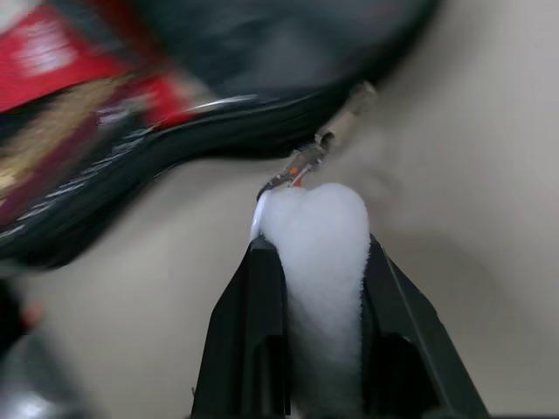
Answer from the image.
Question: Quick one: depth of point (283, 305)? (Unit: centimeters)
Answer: approximately 6.3 cm

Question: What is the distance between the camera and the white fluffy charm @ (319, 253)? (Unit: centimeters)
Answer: approximately 6.8 cm

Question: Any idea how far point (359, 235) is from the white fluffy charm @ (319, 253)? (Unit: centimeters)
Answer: approximately 0.9 cm

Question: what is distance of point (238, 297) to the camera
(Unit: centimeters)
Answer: approximately 6.5 cm

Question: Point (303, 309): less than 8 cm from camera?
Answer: yes

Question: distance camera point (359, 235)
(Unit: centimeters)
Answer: approximately 7.0 cm

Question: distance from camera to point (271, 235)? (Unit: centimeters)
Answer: approximately 7.7 cm

